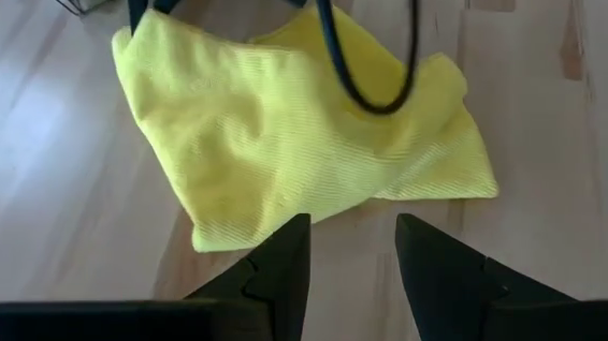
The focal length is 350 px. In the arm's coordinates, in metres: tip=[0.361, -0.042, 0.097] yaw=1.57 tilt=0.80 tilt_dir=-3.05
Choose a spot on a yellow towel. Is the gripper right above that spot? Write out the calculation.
Yellow towel: pixel (273, 151)
Going straight down, the gripper lands at: (362, 281)
Error right in the picture ≈ -0.054 m
Error up in the picture ≈ 0.081 m
Picture right, in the arm's axes = (cos(yaw), sin(yaw)) = (cos(1.57), sin(1.57)) = (0.001, 1.000)
Picture up, in the arm's axes = (-sin(yaw), cos(yaw)) = (-1.000, 0.001)
Move = error right · picture right + error up · picture up = -0.054 · (0.001, 1.000) + 0.081 · (-1.000, 0.001) = (-0.081, -0.054) m
New position = tip + move = (0.361, -0.042) + (-0.081, -0.054) = (0.280, -0.096) m
Length of the move = √((-0.081)² + (-0.054)²) = 0.097 m
Lined up (within 0.02 m)? 0.097 ≥ 0.02, so no
